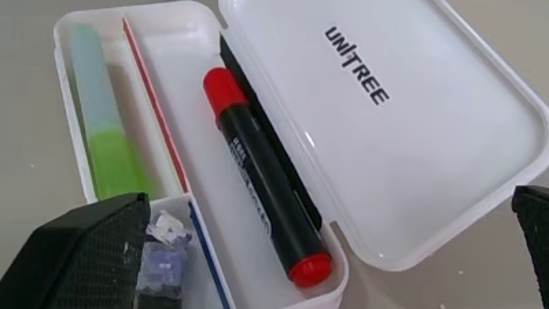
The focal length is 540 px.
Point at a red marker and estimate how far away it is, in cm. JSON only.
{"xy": [304, 257], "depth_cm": 20.2}
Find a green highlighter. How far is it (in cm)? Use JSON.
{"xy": [118, 172], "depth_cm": 21.4}
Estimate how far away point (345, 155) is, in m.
0.23
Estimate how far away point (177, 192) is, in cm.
23.0
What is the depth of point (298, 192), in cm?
22.4
